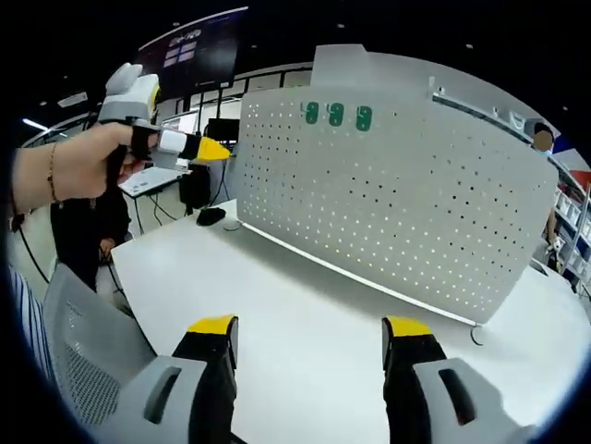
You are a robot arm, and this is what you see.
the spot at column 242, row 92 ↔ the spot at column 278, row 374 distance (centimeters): 518.1
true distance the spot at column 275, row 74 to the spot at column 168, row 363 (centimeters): 466.7
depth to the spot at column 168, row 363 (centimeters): 4.9
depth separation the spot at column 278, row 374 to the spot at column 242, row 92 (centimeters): 351.7
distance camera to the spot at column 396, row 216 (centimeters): 31.5
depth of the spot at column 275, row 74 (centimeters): 323.1
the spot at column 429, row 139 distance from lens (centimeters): 23.9
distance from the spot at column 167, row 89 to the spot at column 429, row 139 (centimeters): 83.5
